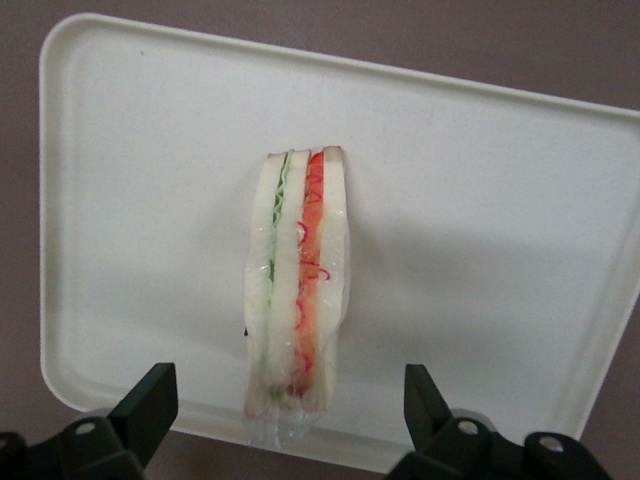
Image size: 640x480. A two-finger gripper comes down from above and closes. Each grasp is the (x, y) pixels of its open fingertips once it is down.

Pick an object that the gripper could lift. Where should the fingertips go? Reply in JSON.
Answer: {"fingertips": [[236, 320], [357, 334]]}

